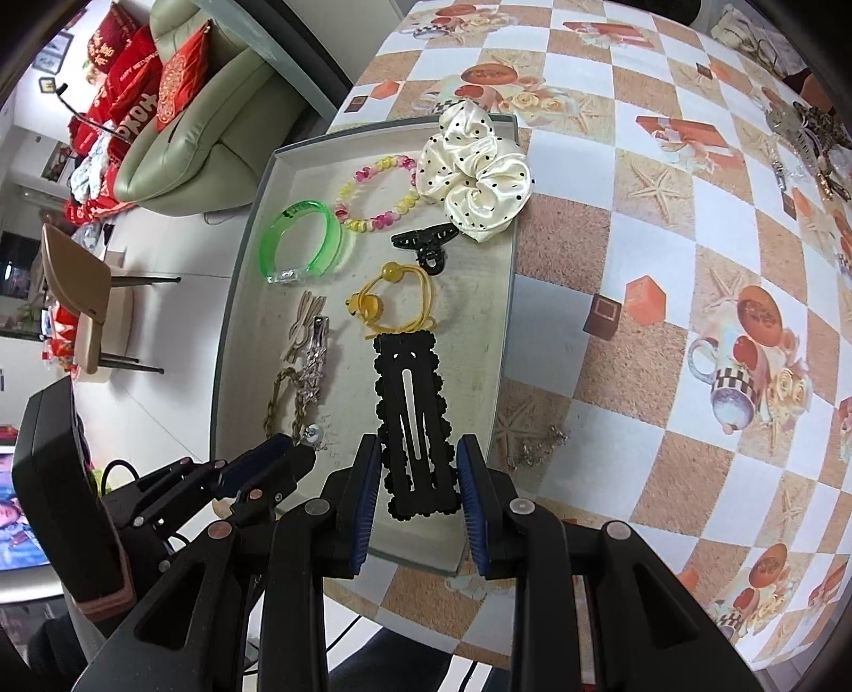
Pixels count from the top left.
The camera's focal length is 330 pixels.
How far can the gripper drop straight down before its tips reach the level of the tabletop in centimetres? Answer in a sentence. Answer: The drop is 7.3 centimeters.
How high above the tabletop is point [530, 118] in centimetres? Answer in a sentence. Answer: It's 0.0 centimeters up.
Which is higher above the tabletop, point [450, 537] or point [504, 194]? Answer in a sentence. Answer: Point [504, 194] is higher.
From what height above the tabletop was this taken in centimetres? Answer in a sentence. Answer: The camera is at 19.8 centimeters.
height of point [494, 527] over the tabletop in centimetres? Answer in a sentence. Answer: Its height is 11.9 centimeters.
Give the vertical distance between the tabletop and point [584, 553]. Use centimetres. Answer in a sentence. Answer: Its height is 12.1 centimeters.
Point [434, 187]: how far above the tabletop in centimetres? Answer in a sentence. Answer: Its height is 2.9 centimeters.
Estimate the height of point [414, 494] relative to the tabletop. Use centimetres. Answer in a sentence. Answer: Its height is 8.7 centimeters.
